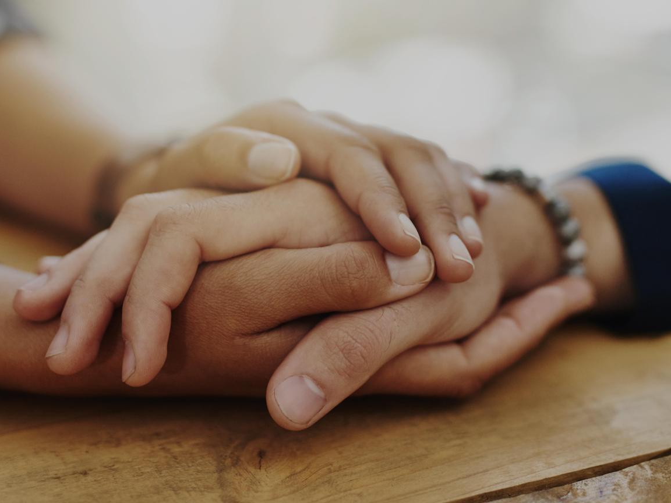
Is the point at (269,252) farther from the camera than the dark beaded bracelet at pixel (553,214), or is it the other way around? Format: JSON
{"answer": "dark beaded bracelet at pixel (553,214)"}

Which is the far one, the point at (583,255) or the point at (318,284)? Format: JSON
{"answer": "point at (583,255)"}

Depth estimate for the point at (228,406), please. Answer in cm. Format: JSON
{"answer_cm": 27.7}

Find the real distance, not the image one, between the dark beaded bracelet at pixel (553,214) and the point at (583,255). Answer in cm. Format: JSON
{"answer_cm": 2.3}

